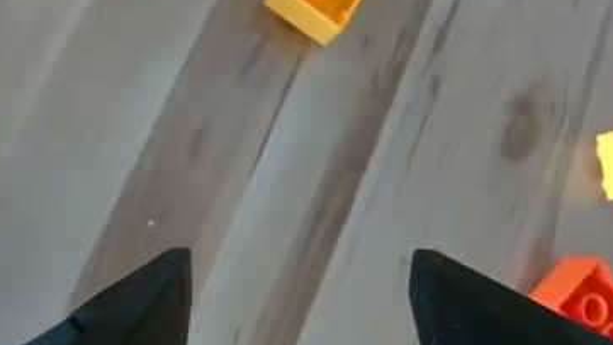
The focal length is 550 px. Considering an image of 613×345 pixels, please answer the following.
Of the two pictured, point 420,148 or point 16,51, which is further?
point 420,148

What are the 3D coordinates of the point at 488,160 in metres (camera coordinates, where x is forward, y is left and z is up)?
(0.260, -0.083, 0.005)

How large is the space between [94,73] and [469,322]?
0.174 metres

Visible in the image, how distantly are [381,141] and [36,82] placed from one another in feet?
0.469

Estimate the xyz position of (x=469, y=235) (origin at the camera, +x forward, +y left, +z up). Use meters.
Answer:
(0.252, -0.072, -0.028)

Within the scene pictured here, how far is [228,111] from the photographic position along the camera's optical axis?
223mm

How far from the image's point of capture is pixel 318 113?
0.236 m

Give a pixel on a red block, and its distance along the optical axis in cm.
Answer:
(596, 303), 24.3 cm

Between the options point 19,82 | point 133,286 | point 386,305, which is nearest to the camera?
point 133,286

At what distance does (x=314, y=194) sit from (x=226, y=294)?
5.5cm

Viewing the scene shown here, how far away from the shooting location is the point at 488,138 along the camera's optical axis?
0.859 ft

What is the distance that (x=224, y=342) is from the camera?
211 millimetres

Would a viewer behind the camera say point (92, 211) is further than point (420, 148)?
No

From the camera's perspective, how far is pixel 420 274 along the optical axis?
4.09 inches

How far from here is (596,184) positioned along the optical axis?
0.912ft

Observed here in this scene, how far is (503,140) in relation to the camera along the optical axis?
26.4cm

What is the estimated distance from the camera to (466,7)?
0.268 meters

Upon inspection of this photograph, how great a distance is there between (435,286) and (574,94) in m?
0.223
